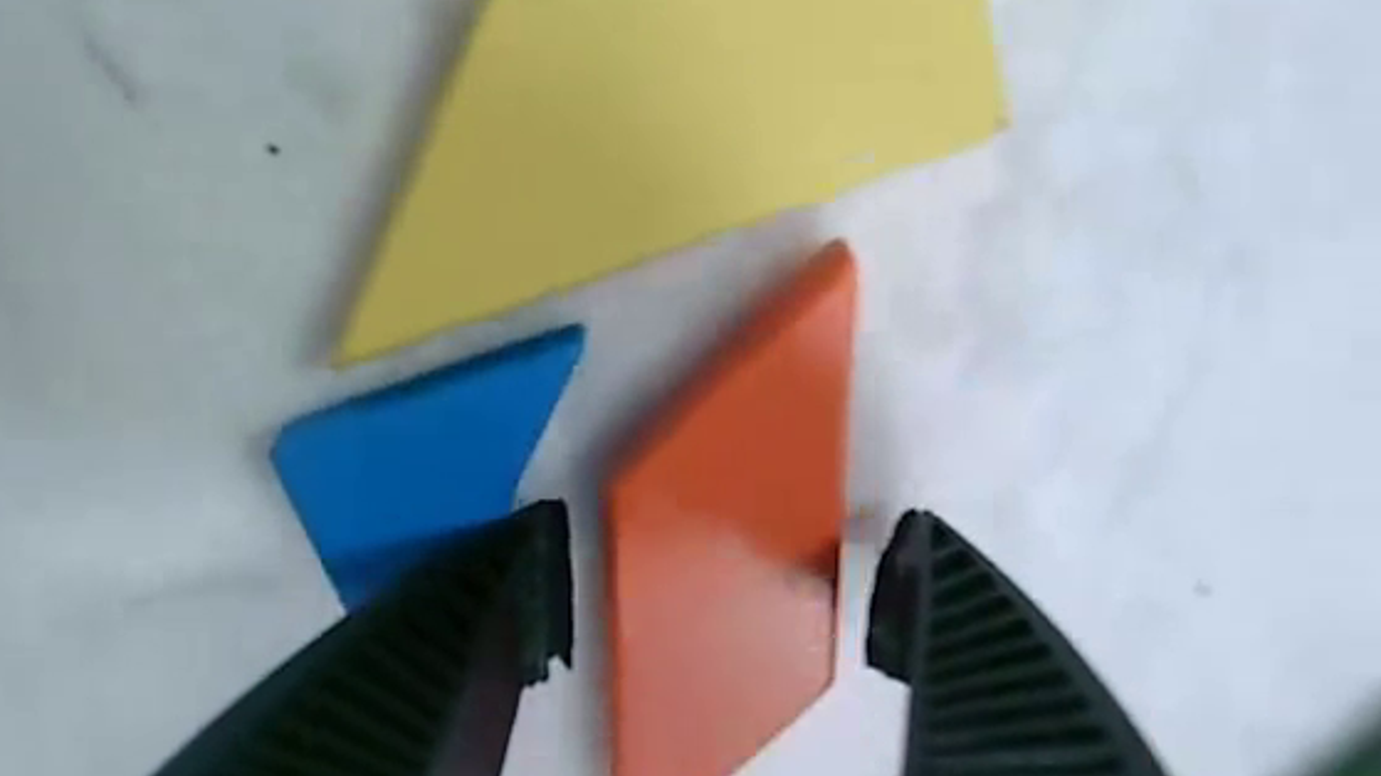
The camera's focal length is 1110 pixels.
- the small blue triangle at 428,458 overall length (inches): 1.2
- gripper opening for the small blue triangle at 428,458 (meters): 0.017
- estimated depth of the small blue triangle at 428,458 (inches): 4.4
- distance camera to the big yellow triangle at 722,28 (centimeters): 9.6
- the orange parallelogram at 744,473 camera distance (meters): 0.110
